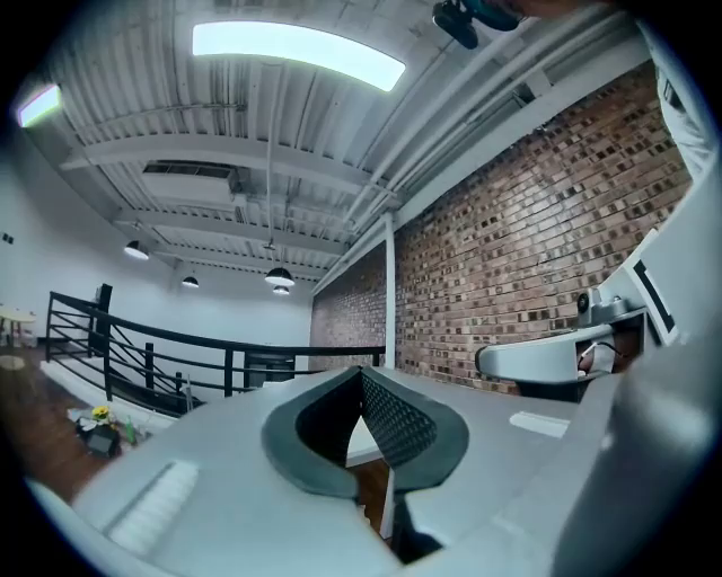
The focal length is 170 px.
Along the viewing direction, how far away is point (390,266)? 181 centimetres.
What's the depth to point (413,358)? 151 centimetres.
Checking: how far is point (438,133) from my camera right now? 100 centimetres.
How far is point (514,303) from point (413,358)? 101 centimetres.
